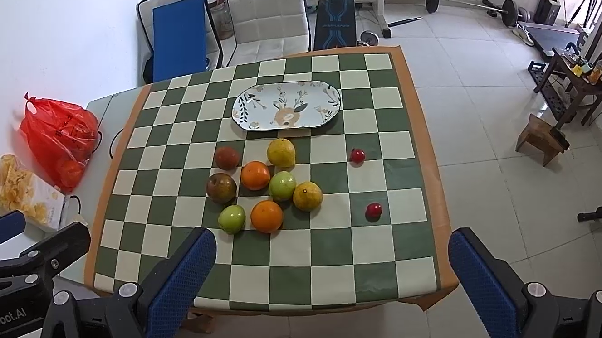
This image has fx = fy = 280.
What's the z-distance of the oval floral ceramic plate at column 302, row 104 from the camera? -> 70.0 centimeters
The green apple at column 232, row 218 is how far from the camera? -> 50.7 centimeters
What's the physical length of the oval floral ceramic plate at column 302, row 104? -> 27.6 centimeters
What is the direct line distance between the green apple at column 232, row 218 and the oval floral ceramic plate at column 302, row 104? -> 33.6 centimeters
